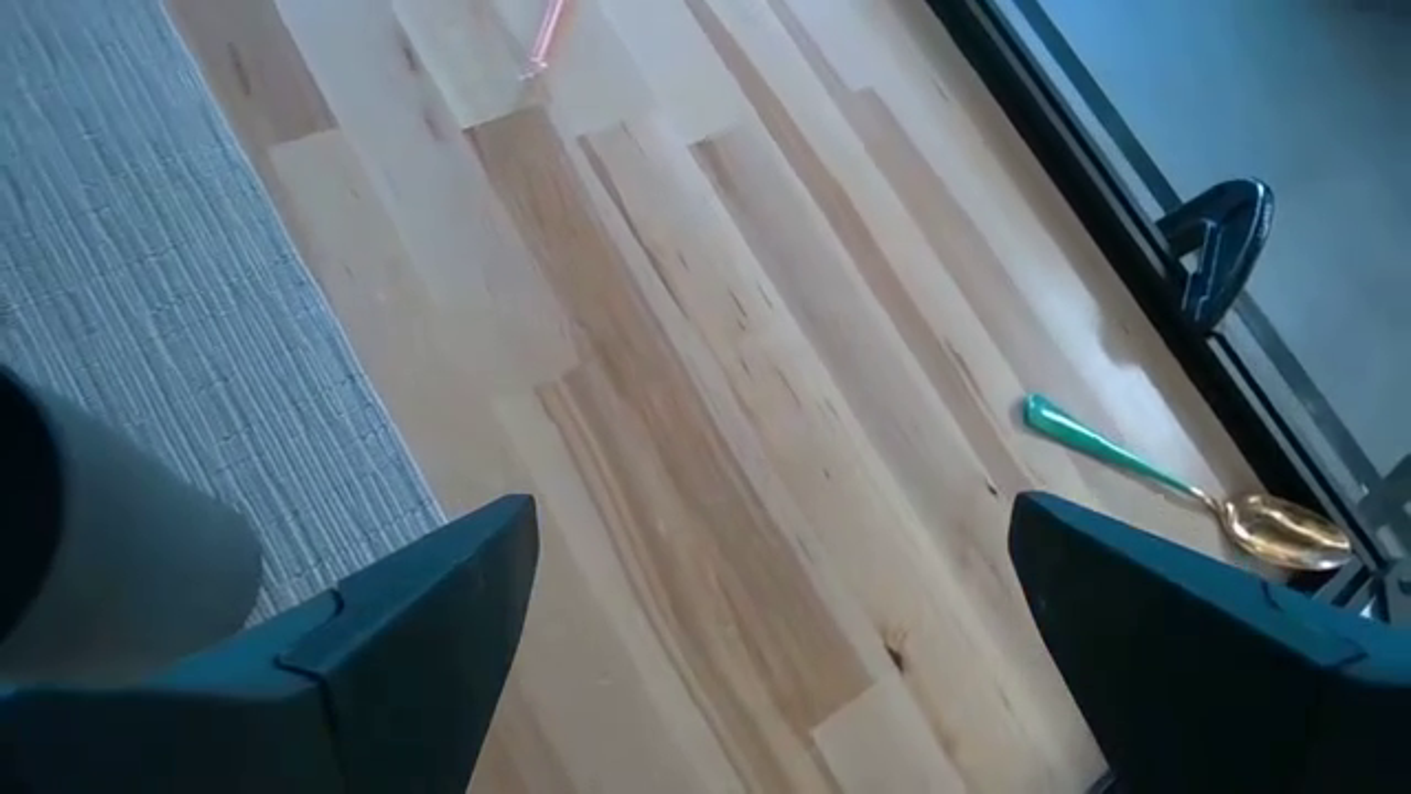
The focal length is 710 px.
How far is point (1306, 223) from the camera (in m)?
1.597
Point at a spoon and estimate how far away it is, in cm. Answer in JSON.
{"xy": [1275, 530], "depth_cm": 35.1}
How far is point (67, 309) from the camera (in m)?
0.248
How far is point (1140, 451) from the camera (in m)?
0.356
